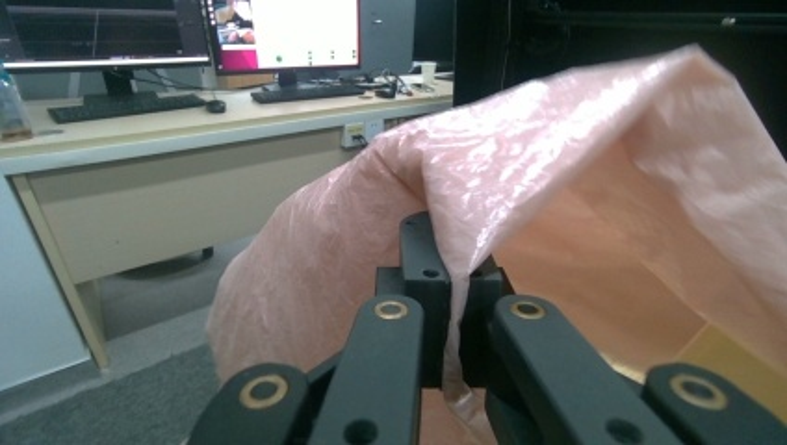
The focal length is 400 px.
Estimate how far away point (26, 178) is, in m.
0.988
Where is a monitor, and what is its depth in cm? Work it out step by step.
Pixel: (283, 38)
Endpoints: (212, 42), (359, 42)
Apparent size = 359 - 212 = 147 px
Physical size ~ 58.9 cm
Distance = focal length * physical size / apparent size = 400 * 58.9 / 147 = 160.3 cm
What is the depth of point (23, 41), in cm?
116.2
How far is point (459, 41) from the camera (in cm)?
130.2
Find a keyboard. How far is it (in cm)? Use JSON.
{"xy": [104, 108], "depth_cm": 123.4}
